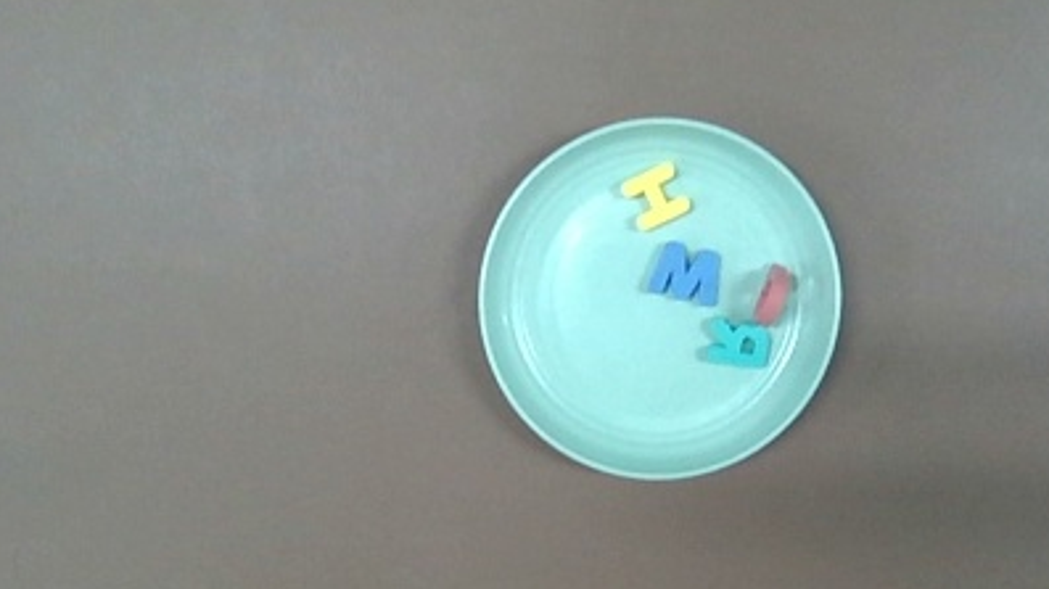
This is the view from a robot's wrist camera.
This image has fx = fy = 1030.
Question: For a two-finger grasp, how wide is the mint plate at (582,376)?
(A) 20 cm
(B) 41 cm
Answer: A

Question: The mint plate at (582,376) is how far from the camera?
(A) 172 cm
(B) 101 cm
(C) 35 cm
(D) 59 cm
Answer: D

